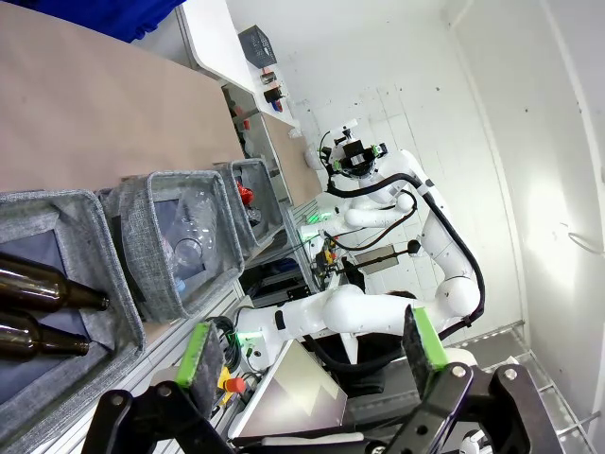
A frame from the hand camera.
Would the point at (197, 305) be more than 1.1 meters from the camera in this shot? (Y/N)

N

What's the distance to the point at (488, 258) from the camera position? No need to be exact.

3.4 meters

Give me the depth of the point at (85, 410). No need to be exact.

0.3 meters

How far into the scene is the point at (320, 83), counting from the camera? No need to be exact.

3.4 meters

Give the depth of the point at (394, 59) relative to the camera. No need to be exact.

3.1 meters

If I'm looking through this camera, how far away is the point at (282, 56)? No need to be exact.

3.3 meters

What's the distance to the point at (553, 340) from the camera position? No need to be exact.

2.7 meters

